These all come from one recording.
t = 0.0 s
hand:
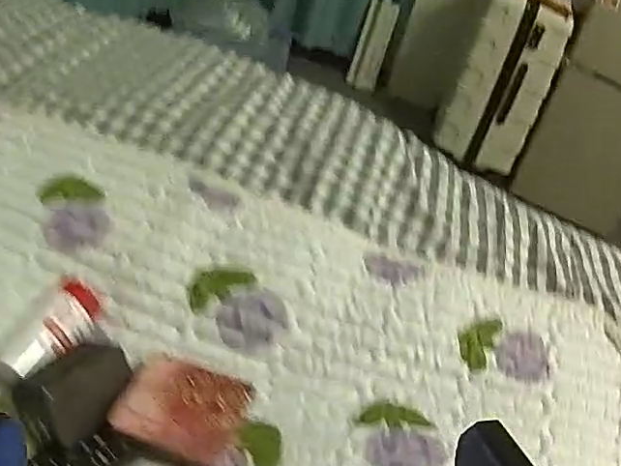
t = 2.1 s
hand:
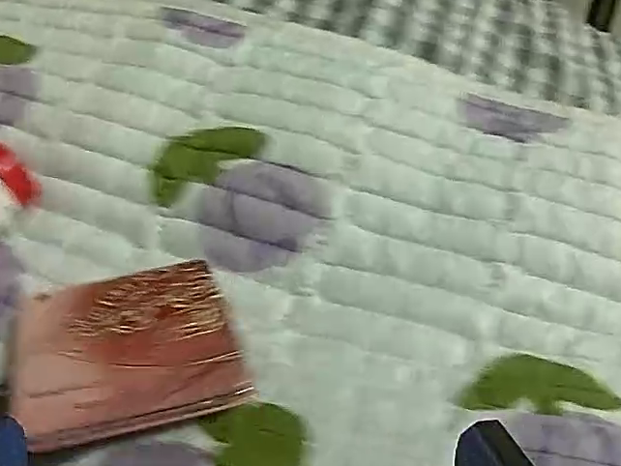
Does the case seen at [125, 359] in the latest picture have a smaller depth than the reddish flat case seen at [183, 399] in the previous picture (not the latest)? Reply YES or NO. YES
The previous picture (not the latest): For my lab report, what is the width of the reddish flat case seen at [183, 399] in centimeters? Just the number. 7.1
